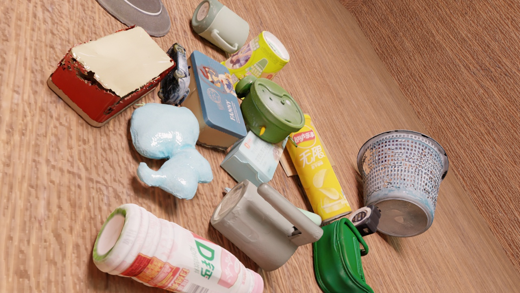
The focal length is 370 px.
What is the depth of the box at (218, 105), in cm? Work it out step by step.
Edge pixels: (193, 50), (223, 149)
True size ≈ 17.4 cm
Apparent size = √((223 - 193)² + (149 - 50)²) = 103 px
Distance = focal length · true size / apparent size = 370 · 17.4 / 103 = 62.5 cm
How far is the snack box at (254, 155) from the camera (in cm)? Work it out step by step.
Edge pixels: (220, 165), (287, 137)
True size ≈ 13.0 cm
Apparent size = √((287 - 220)² + (165 - 137)²) = 73 px
Distance = focal length · true size / apparent size = 370 · 13.0 / 73 = 65.9 cm
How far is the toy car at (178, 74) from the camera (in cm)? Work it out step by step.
Edge pixels: (182, 46), (169, 104)
True size ≈ 9.8 cm
Apparent size = √((182 - 169)² + (104 - 46)²) = 59 px
Distance = focal length · true size / apparent size = 370 · 9.8 / 59 = 61.5 cm
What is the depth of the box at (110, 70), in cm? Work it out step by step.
Edge pixels: (72, 108), (149, 34)
True size ≈ 14.3 cm
Apparent size = √((149 - 72)² + (108 - 34)²) = 107 px
Distance = focal length · true size / apparent size = 370 · 14.3 / 107 = 49.4 cm
